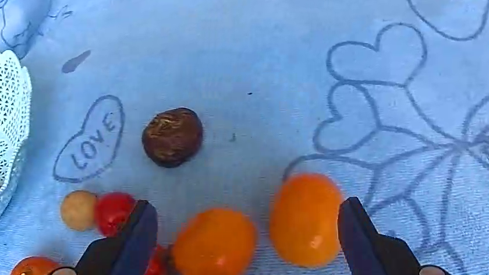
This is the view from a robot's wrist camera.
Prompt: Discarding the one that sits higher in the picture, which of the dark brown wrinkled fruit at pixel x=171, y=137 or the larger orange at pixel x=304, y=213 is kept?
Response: the larger orange

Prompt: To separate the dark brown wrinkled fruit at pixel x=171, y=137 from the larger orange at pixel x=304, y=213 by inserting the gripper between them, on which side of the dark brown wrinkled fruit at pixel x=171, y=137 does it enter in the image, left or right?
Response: right

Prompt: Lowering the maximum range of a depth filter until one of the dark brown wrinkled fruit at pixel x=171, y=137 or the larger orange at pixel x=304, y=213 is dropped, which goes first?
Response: the dark brown wrinkled fruit

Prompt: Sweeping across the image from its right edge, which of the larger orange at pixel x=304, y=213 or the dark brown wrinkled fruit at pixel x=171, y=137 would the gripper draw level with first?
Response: the larger orange

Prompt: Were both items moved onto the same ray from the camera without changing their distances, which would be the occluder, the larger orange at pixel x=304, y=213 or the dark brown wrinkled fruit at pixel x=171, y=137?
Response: the larger orange

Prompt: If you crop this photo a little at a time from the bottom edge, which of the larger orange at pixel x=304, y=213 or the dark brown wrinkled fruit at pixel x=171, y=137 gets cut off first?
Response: the larger orange

